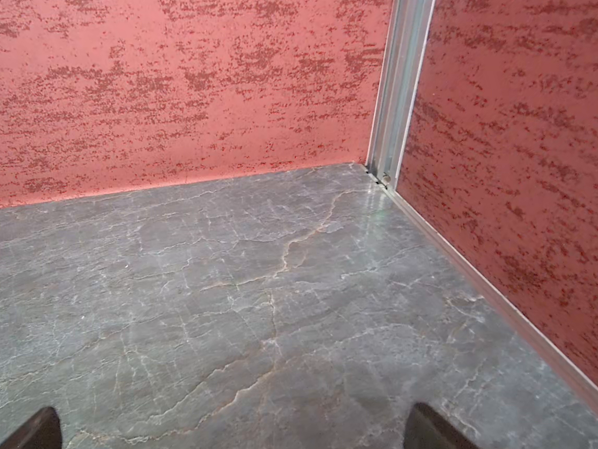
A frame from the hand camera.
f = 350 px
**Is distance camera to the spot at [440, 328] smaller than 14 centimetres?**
Nope.

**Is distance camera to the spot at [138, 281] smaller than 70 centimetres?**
Yep.

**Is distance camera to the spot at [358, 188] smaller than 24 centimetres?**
Nope.

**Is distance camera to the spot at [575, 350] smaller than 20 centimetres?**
Nope.

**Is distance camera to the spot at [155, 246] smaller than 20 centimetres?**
Nope.

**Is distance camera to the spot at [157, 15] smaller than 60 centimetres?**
Yep.

